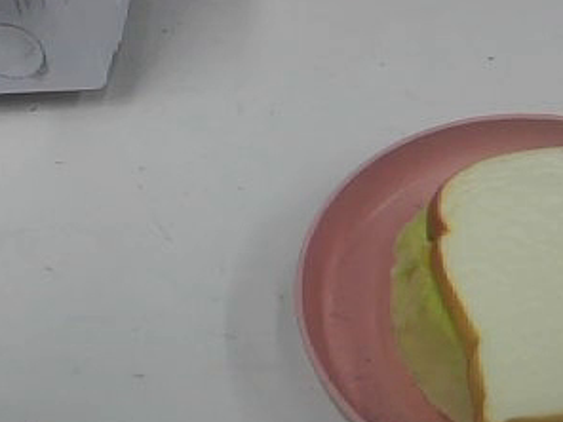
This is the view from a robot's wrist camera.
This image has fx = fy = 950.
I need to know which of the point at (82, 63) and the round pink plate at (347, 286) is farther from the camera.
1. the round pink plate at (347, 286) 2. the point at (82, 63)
2. the point at (82, 63)
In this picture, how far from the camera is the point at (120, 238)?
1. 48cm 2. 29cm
1. 48cm
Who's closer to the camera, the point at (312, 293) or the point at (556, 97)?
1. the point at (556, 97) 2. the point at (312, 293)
2. the point at (312, 293)
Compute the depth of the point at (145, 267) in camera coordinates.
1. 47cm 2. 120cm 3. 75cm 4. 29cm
1. 47cm
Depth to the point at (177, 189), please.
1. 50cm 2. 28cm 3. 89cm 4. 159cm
1. 50cm
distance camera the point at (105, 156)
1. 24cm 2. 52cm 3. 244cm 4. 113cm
2. 52cm
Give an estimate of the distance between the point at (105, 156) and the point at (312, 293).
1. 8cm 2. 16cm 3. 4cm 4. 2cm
2. 16cm
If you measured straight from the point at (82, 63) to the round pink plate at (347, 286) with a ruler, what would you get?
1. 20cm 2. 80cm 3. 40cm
1. 20cm
